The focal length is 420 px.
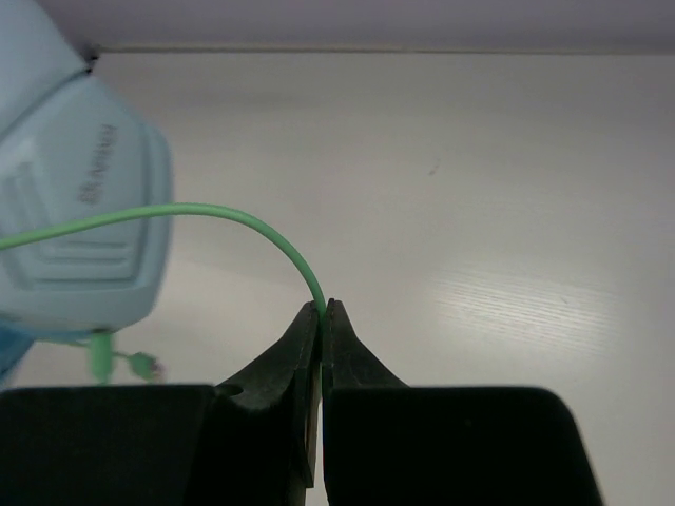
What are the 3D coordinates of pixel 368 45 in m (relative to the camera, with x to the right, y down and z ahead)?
(0.044, -0.317, 0.625)

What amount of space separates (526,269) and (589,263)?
64mm

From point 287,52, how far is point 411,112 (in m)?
0.240

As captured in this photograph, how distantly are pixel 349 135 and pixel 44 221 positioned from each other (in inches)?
18.49

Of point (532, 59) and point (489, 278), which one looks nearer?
point (489, 278)

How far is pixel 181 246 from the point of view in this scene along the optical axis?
1.906ft

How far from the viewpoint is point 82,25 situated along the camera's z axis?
2.418ft

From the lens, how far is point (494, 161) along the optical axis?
513mm

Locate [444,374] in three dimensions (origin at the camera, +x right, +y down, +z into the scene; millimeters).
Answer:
(112, 127, 444)

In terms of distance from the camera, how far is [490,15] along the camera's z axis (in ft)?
1.742

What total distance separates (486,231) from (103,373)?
417 millimetres

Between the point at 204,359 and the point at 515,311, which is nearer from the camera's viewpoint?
the point at 515,311

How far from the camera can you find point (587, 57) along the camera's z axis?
0.531 meters

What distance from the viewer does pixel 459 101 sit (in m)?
0.553

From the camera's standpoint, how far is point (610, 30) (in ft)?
1.675

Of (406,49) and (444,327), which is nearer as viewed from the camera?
(444,327)

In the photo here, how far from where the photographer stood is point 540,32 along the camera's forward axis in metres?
0.537

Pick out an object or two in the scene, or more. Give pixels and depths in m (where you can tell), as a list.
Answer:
- ear cup (83, 211): 0.159 m
- thin green cable (211, 211)
